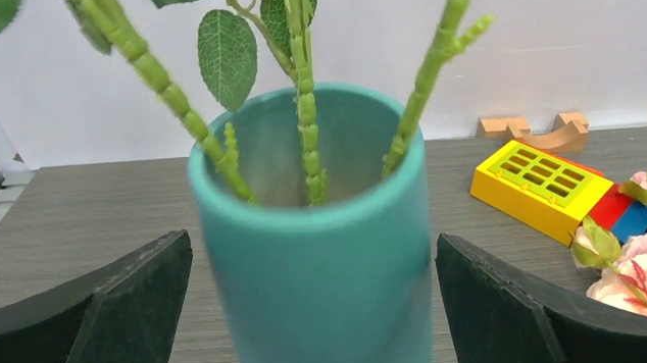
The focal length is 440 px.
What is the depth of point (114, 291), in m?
0.095
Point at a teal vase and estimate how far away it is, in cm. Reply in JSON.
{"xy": [322, 266], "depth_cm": 11.2}
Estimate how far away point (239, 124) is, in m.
0.147
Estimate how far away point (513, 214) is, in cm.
38.9
